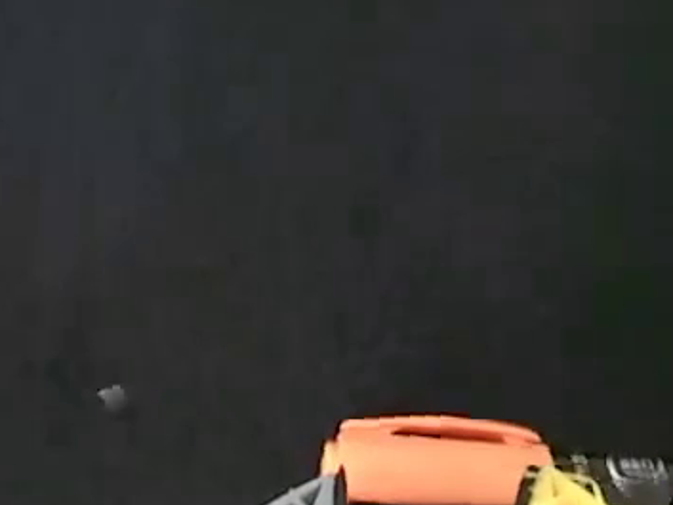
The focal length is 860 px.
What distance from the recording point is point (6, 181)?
0.18 m

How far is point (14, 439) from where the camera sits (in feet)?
0.57

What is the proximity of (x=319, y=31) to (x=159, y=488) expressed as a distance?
0.10 metres

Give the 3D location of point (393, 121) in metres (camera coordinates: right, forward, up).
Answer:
(0.012, 0.185, 0.028)

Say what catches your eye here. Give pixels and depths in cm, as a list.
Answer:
- orange cap (433, 460): 15.4 cm

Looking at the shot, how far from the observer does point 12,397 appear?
6.91 inches

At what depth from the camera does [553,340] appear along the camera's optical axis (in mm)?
179

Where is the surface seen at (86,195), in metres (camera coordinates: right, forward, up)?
(-0.051, 0.184, 0.012)

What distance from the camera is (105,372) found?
0.18m

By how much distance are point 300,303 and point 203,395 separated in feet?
0.09

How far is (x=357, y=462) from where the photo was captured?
15.1 centimetres

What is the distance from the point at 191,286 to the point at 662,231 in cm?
10.0

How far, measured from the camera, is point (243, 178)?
18.4cm

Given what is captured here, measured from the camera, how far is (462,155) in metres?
0.18

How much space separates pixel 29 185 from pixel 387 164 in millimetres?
74
